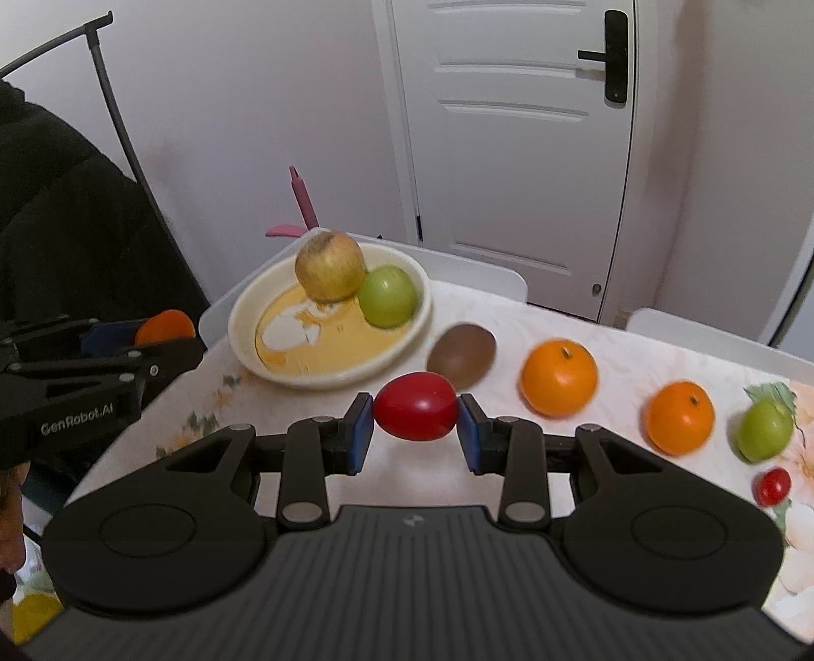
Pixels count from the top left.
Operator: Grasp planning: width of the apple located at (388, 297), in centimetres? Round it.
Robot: 5 cm
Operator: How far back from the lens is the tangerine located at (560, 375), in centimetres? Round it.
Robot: 25 cm
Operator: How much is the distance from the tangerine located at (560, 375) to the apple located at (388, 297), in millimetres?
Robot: 163 mm
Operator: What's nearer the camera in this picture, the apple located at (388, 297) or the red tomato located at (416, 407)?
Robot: the red tomato
